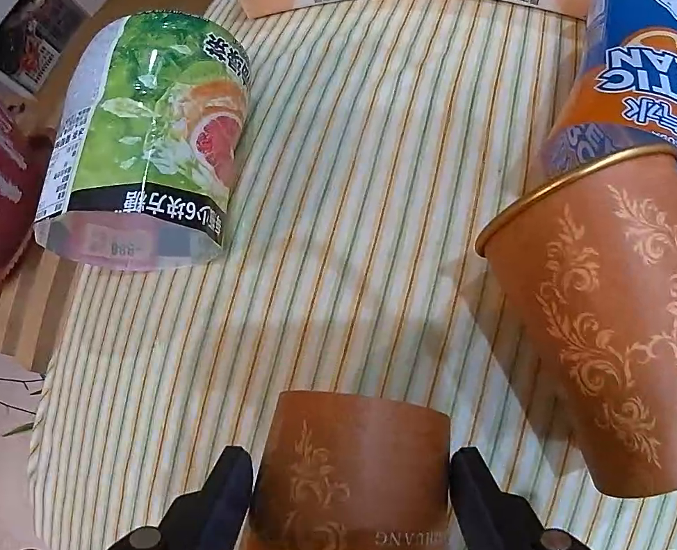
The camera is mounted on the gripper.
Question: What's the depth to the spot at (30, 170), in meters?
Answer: Roughly 0.267 meters

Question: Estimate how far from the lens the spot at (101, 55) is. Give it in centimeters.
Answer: Roughly 13.8 centimeters

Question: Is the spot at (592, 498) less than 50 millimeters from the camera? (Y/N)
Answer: N

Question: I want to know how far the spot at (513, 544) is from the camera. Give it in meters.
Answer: Roughly 0.067 meters

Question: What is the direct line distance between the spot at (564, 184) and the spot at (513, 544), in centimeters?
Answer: Roughly 8.1 centimeters

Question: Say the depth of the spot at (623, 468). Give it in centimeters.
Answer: Roughly 8.6 centimeters

